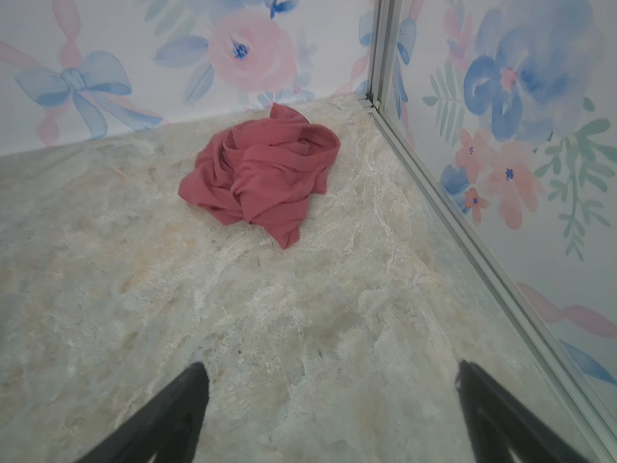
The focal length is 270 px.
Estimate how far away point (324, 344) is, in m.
0.260
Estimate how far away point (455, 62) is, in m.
0.357
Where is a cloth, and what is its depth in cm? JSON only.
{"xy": [262, 178], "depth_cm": 29.9}
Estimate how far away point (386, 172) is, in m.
0.400
